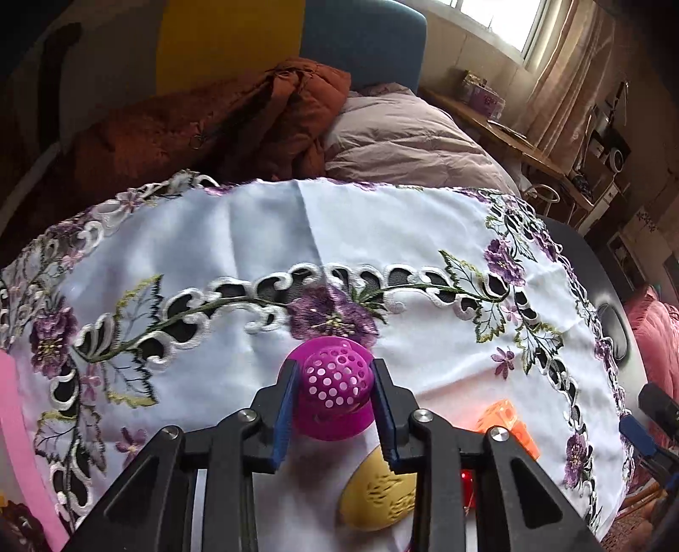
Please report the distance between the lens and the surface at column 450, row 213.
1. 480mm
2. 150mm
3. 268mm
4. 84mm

3

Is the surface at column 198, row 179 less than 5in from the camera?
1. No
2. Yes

1

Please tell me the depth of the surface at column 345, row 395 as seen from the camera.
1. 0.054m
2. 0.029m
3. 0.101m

3

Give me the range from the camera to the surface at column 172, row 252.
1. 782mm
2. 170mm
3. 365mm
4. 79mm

2

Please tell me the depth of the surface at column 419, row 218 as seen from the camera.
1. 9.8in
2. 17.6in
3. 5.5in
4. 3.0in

1

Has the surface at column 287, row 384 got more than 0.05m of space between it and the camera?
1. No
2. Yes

2

